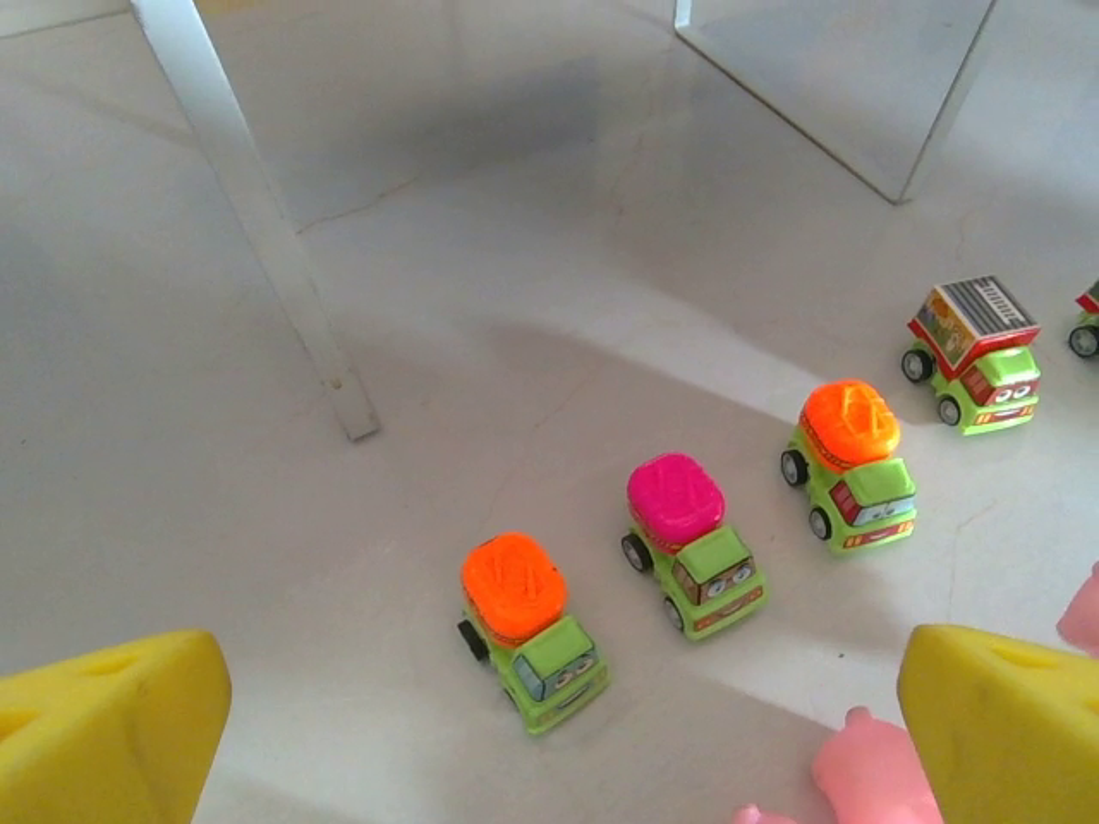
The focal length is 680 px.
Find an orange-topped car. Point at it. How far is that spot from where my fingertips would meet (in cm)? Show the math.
Where the fingertips would meet: at (561, 662), depth ≈ 9.4 cm
Orange-topped car: at (837, 455), depth ≈ 21.5 cm
Forward = object depth − fingertip depth = 21.5 − 9.4 = 12.1 cm
Right of the fingertips ≈ 9.0 cm
Down from the fingertips ≈ -2.1 cm
Distance = √(forward² + right² + down²) = √(12.1² + 9.0² + (-2.1)²) = 15.2 cm
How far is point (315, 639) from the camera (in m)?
0.216
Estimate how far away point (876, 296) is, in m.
0.297
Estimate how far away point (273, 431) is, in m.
0.263
